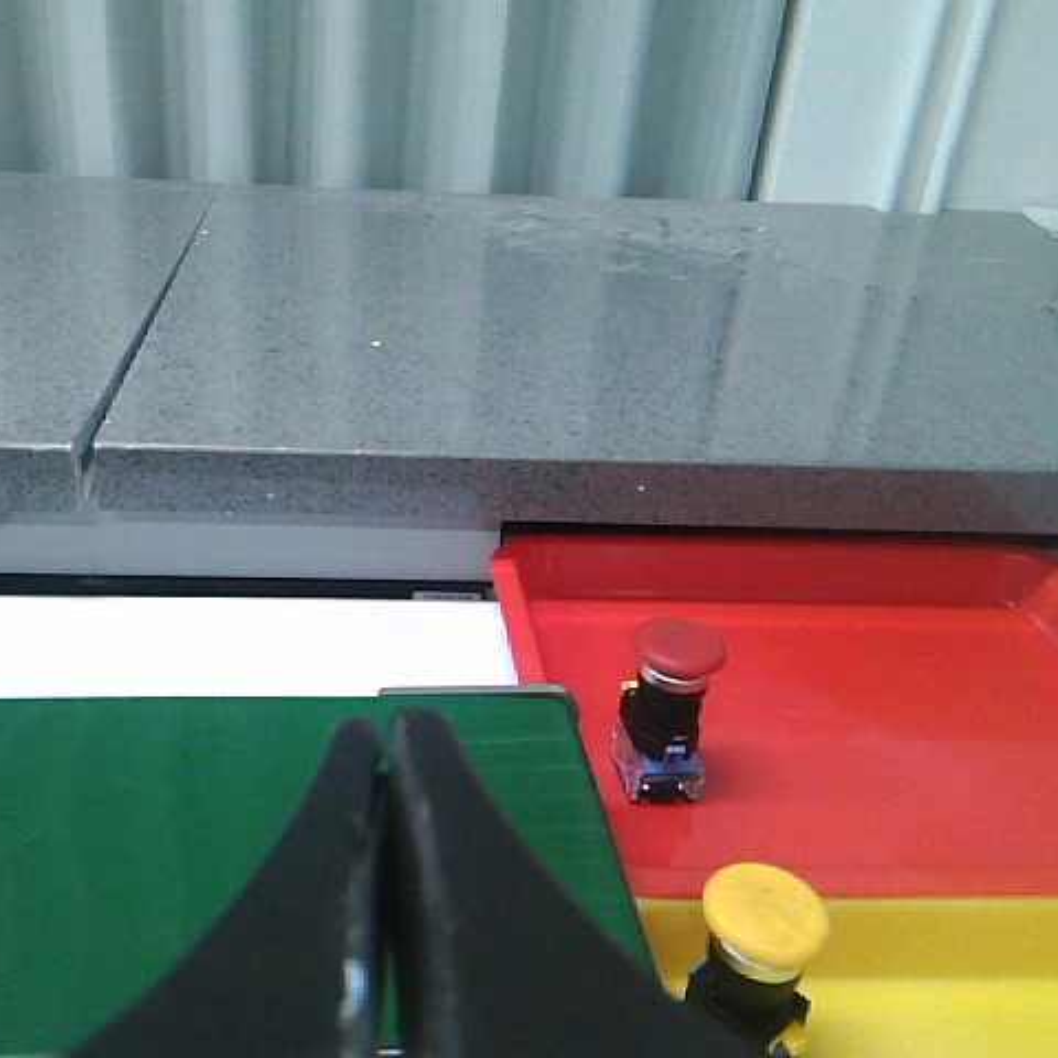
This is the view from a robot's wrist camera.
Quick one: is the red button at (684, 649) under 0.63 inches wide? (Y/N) N
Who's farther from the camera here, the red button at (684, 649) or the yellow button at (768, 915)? I think the red button.
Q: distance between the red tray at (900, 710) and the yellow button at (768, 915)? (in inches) I'd say 9.9 inches.
